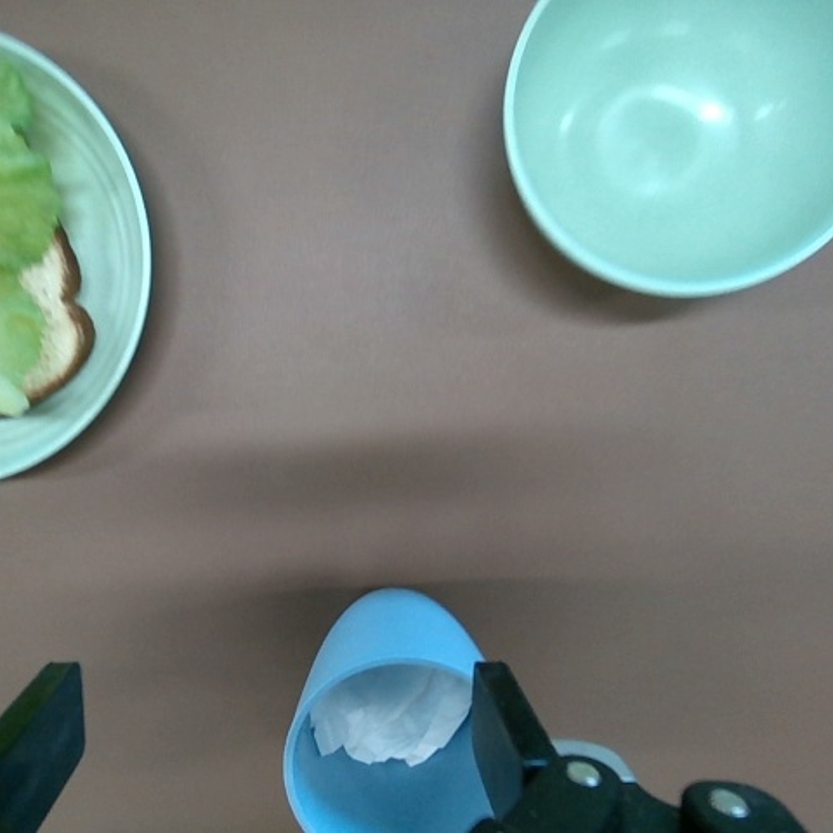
(1) What is the distance between the camera and the light-blue cup @ column 394, row 625 in millimetres? Answer in JSON.
Solution: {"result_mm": 253}
(2) need to line the fingers up with the green bowl @ column 688, row 137, which way, left or right? Answer in JSON.
Solution: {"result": "right"}
(3) gripper to the light-blue cup @ column 394, row 625: go left or go right? Answer in JSON.
Solution: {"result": "right"}
(4) Range to the green bowl @ column 688, row 137 in millimetres? Answer in JSON.
Solution: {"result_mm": 276}
(5) Estimate the vertical offset, in the gripper's own frame, from the end-effector axis to the green bowl @ column 688, row 137. (Unit: millimetres) Answer in JSON. Count down as positive.
Solution: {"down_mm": -170}
